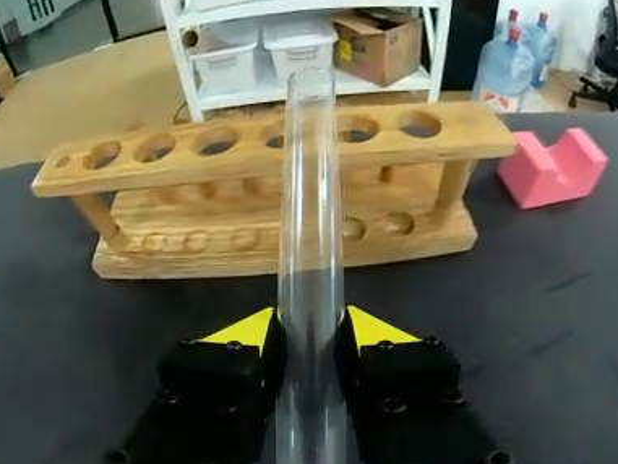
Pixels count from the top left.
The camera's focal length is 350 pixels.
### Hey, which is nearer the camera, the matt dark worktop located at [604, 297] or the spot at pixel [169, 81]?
The matt dark worktop located at [604, 297].

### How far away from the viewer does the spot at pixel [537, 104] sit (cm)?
Around 151.9 centimeters.

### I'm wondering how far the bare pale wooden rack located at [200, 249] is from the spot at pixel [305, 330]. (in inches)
Around 4.4 inches.

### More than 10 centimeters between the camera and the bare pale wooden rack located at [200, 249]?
Yes.

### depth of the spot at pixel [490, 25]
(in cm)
Around 129.7 centimeters.

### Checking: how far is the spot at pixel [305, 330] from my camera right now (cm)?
Around 10.1 centimeters.

